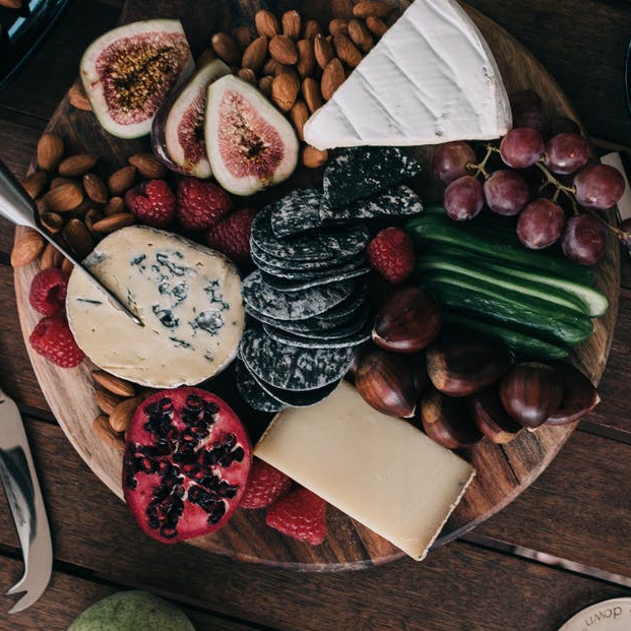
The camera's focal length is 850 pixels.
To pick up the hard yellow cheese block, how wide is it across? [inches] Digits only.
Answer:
2.1
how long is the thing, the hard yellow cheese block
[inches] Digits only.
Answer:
3.9
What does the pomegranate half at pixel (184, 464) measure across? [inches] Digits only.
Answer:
2.9
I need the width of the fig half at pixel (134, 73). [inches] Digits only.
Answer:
1.8
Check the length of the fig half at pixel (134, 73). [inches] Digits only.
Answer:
2.5
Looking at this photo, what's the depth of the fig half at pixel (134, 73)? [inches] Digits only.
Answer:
16.4
